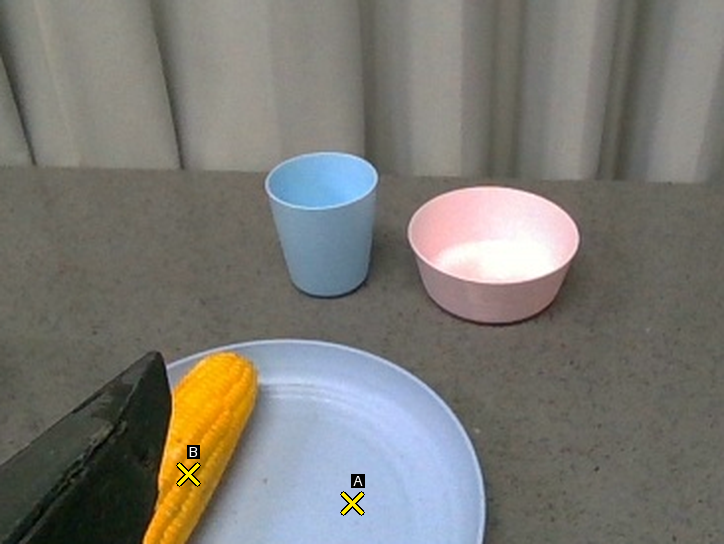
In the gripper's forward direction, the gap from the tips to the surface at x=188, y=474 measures 18.6 centimetres.
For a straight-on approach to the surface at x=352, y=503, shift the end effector 4.0 centimetres to the left and 27.5 centimetres down.
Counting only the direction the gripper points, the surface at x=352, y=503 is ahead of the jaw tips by 19.9 centimetres.
